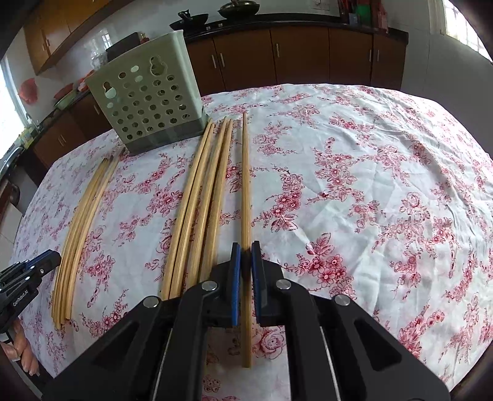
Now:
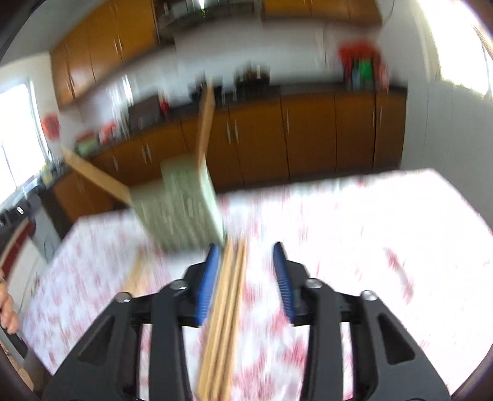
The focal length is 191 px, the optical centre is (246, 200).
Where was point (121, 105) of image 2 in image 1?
[99, 52]
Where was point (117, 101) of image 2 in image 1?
[95, 50]
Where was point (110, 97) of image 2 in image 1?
[87, 48]
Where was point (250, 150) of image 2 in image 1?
[237, 76]
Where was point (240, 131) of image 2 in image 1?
[225, 57]
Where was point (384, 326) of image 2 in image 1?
on the gripper
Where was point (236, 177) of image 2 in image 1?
hidden
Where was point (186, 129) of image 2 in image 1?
hidden
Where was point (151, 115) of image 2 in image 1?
hidden
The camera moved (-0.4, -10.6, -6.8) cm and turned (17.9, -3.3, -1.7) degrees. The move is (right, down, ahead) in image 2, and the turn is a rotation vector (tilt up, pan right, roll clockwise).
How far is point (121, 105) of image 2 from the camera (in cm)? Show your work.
In image 1: (99, 52)
Lens distortion: too large to triangulate
Estimated depth ≈ 169.6 cm
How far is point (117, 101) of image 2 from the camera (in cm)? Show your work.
In image 1: (95, 50)
Lens distortion: too large to triangulate
Estimated depth ≈ 166.7 cm
